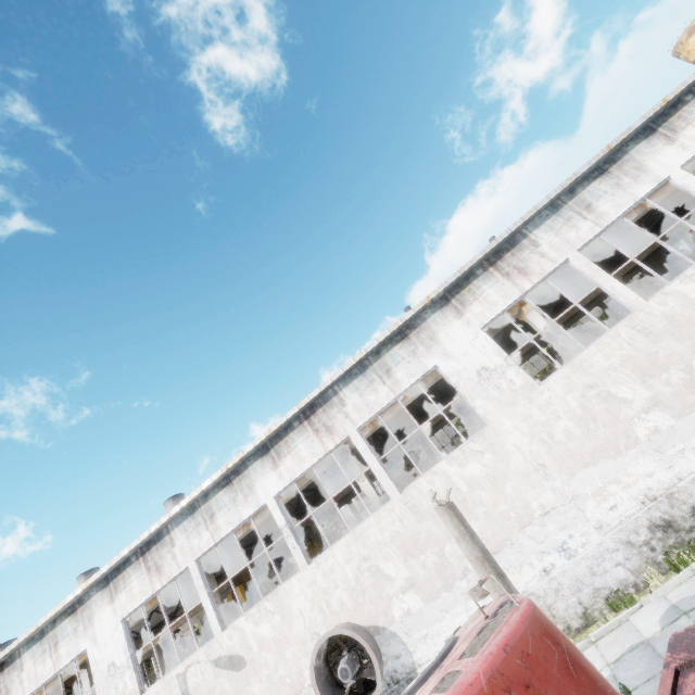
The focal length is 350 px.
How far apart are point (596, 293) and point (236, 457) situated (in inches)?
1043

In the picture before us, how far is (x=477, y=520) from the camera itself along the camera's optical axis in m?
10.7

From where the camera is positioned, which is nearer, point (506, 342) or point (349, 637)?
point (349, 637)

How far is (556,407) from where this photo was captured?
10781 mm

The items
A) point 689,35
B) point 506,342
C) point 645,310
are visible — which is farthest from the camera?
point 689,35

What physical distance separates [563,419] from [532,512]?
2.91 metres

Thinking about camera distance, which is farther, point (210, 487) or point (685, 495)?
point (210, 487)

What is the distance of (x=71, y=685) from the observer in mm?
25625

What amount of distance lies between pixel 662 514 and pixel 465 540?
6.87 meters

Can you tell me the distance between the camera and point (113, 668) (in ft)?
44.0

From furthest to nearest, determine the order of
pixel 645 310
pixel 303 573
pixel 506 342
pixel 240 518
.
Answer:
1. pixel 506 342
2. pixel 240 518
3. pixel 303 573
4. pixel 645 310

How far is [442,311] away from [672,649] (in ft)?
35.8

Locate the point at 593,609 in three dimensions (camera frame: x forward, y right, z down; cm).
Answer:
(925, 655, 698)

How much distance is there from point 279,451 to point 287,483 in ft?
4.06

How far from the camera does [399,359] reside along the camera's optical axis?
12.9 meters

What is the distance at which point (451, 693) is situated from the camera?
3.85 meters

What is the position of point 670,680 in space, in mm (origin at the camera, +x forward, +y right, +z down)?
(2391, 2223, 2290)

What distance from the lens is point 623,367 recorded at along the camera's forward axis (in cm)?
1047

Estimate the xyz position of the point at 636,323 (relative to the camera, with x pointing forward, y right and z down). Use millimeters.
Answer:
(10664, 8881, -750)

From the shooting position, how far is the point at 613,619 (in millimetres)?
8594

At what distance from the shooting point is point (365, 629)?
10914mm

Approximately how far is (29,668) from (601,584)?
72.7 ft

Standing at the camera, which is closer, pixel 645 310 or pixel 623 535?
pixel 623 535
